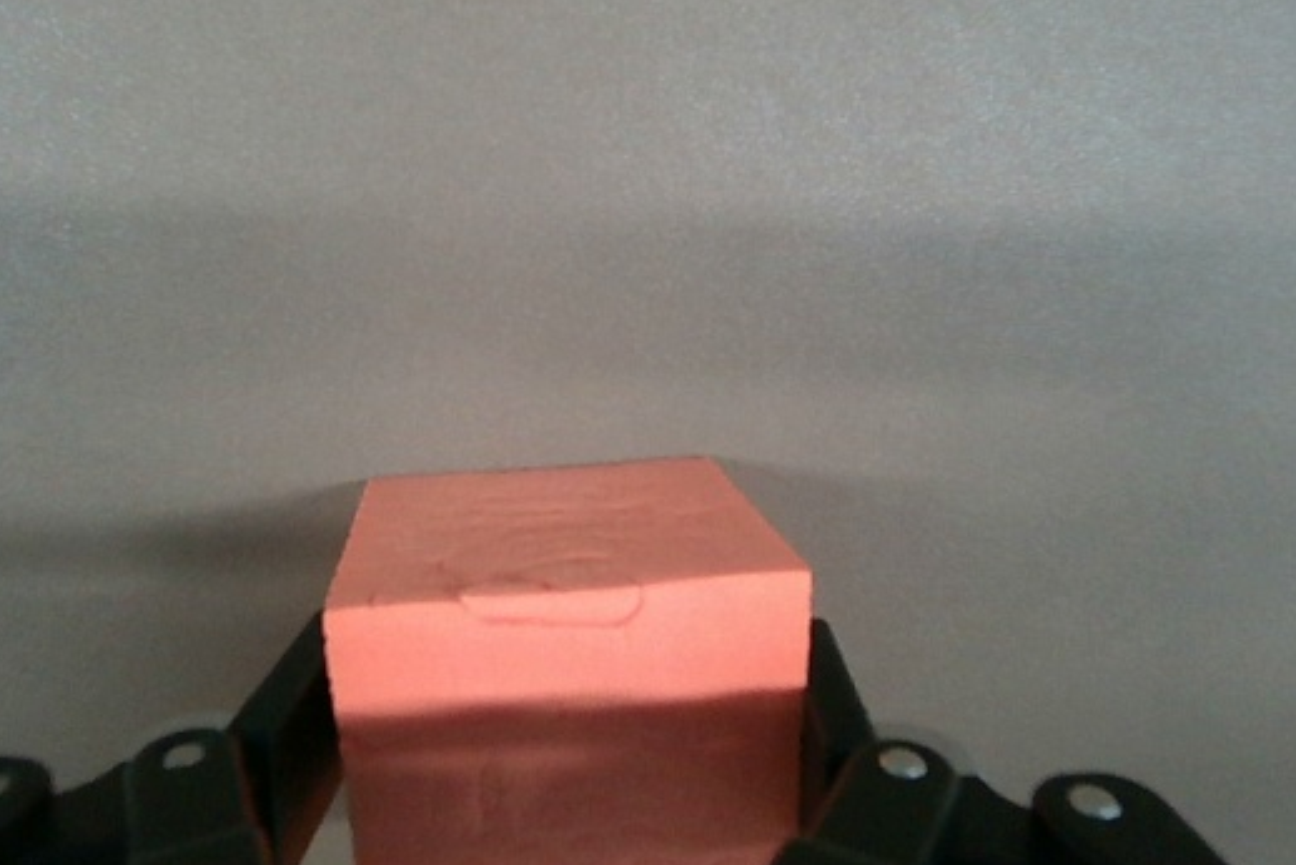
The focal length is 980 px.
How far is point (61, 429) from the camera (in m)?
0.159
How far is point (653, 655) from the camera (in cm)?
12.4
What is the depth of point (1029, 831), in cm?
10.7
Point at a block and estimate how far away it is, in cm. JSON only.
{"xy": [565, 653], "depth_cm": 12.2}
